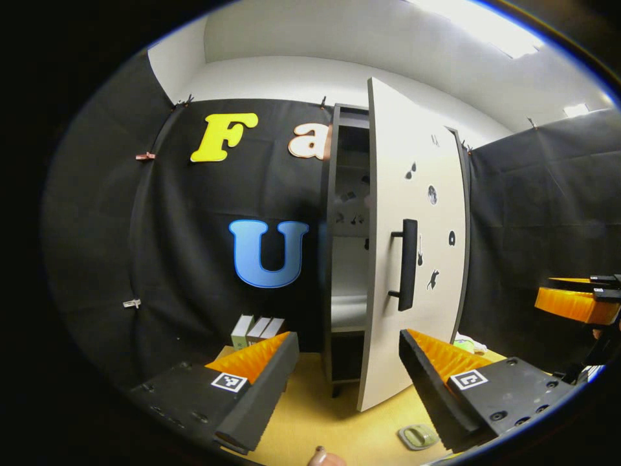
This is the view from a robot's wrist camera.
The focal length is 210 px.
- distance camera to the cabinet located at <347, 258>: 721 mm
- the spot at pixel <187, 225> depth: 762 mm
- less depth (the spot at pixel <243, 222> vs the spot at pixel <237, 329>): the spot at pixel <237, 329>
- point-to-point distance the spot at pixel <339, 179>–the cabinet located at <347, 258>: 337 mm
- distance the spot at pixel <187, 225> to the spot at pixel <243, 222>: 254 mm
- estimated 3D distance, the spot at pixel <306, 232> to the spot at pixel <319, 107>: 777 mm
- foreground pick, the spot at pixel <319, 107> vs the spot at pixel <242, 353>: the spot at pixel <242, 353>
